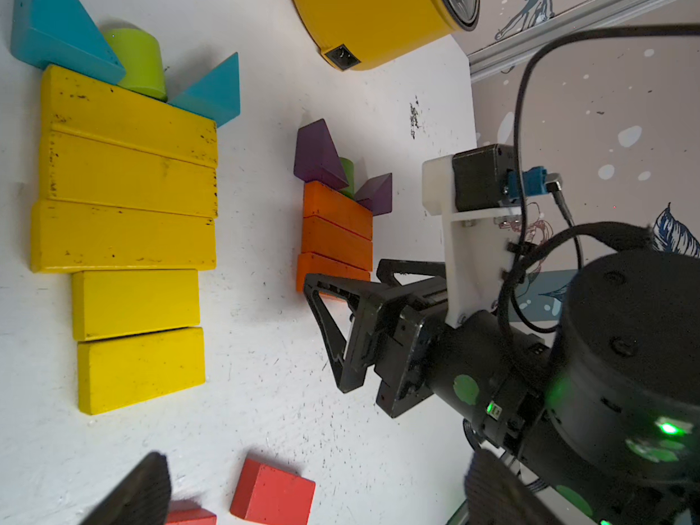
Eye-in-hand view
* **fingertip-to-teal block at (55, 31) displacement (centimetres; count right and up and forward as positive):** [-11.3, 9.4, 12.3]
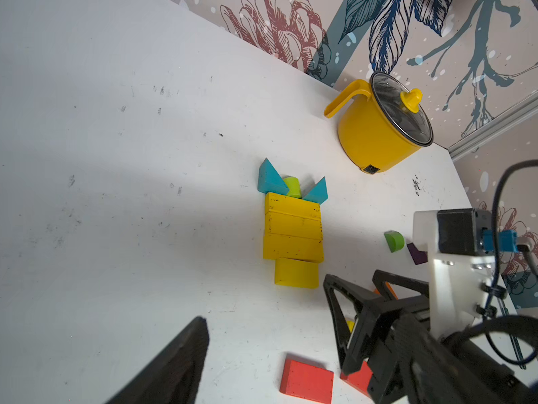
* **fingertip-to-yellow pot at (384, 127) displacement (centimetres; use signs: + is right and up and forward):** [15.1, 0.9, 35.8]
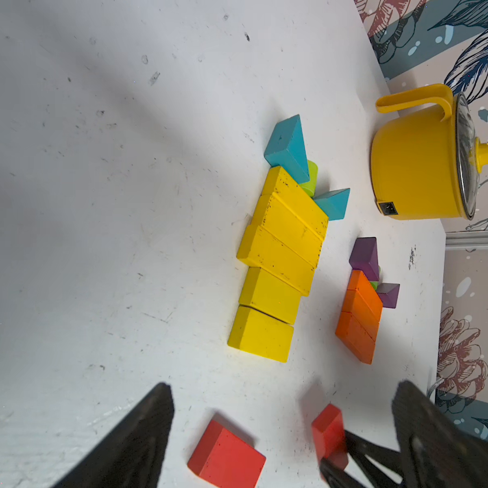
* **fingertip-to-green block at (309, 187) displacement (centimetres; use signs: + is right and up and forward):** [2.9, 0.5, 21.3]
